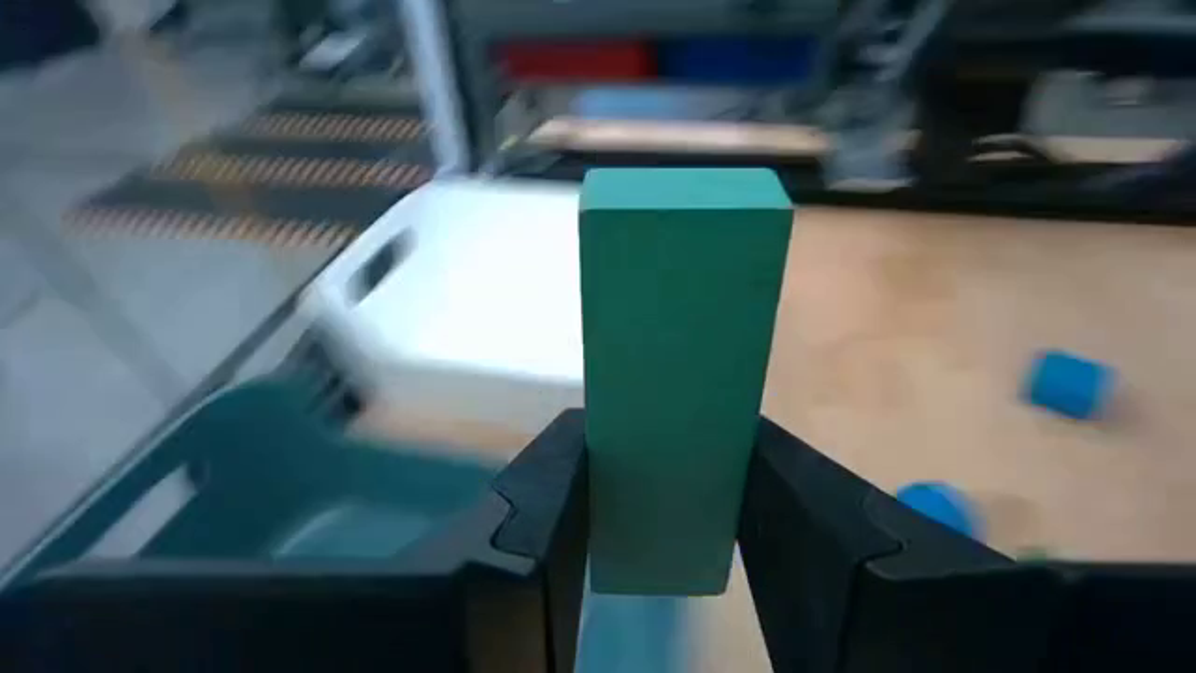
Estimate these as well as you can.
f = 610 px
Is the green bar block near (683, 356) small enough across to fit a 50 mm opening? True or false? True
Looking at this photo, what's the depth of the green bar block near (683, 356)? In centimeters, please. 8.0 cm
